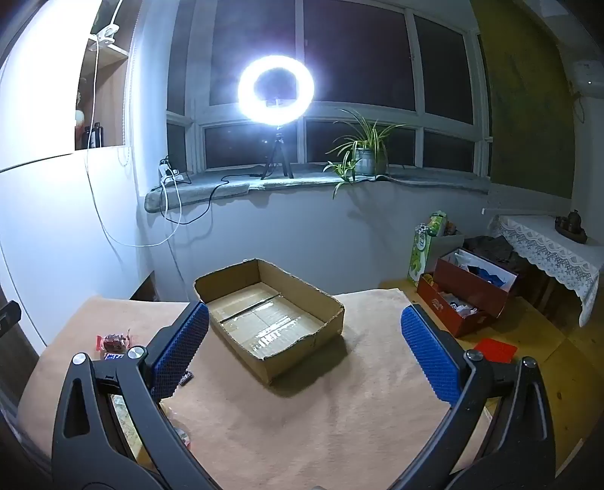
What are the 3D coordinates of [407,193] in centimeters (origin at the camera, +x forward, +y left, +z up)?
(83.3, -40.5, 17.5)

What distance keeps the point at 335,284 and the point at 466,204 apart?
0.708 meters

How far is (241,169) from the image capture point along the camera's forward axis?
140.2 centimetres

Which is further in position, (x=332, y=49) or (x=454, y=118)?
(x=454, y=118)

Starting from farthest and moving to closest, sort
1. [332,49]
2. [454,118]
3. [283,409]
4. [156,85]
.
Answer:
[454,118] > [332,49] > [156,85] > [283,409]

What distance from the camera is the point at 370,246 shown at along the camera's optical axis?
90.0cm

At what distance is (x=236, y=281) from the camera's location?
1.631 ft

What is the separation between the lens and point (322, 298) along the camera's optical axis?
15.39 inches

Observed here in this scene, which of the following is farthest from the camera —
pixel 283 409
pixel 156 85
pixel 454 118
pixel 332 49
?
pixel 454 118

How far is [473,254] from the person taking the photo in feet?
2.463

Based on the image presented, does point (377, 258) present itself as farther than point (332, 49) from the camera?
No

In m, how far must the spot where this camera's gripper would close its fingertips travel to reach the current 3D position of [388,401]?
0.239

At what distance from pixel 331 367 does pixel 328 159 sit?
143.1 centimetres

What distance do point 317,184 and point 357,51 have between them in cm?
126.7

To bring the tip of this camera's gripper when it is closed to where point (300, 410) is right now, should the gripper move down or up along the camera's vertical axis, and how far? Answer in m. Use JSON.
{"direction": "down", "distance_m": 0.185}

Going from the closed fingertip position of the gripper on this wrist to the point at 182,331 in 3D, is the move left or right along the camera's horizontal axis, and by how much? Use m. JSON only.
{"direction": "left", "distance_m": 0.051}

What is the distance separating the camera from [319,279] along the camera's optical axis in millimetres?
921

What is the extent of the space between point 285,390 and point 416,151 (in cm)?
175.8

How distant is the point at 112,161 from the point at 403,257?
3.889 feet

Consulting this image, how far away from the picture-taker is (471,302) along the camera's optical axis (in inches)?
24.67

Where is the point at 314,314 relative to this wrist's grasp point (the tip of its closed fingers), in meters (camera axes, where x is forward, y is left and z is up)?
(0.283, -0.018, -0.104)

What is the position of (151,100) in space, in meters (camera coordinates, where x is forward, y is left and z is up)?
(0.717, 0.662, 0.598)

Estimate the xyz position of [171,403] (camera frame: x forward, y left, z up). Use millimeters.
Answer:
(223, 186, -232)

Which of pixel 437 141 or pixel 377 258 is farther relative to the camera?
pixel 437 141

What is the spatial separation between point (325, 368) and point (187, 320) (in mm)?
284

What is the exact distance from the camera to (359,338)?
1.186ft

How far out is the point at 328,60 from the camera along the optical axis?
124.5cm
